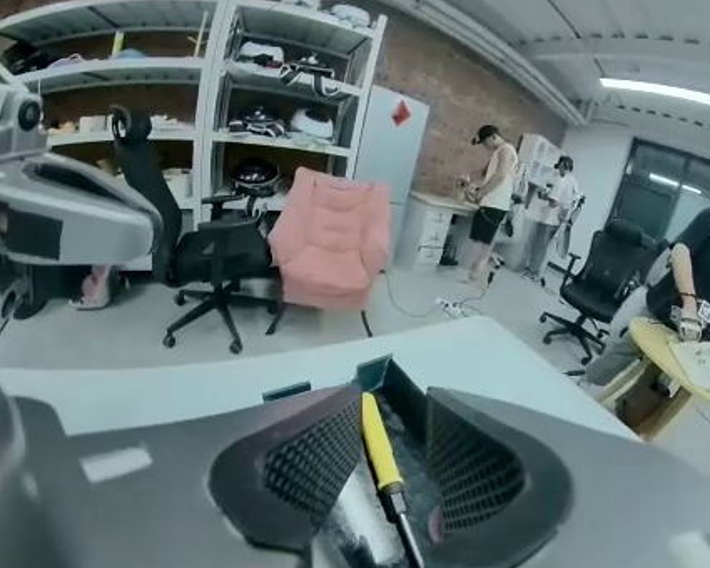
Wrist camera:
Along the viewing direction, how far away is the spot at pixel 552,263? 135.9 inches
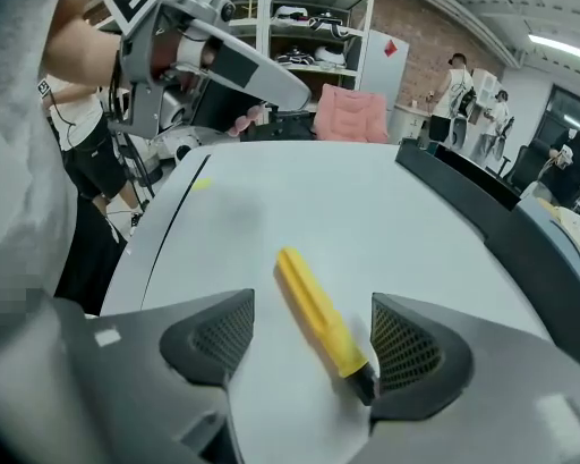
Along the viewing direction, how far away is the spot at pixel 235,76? 3.5 inches
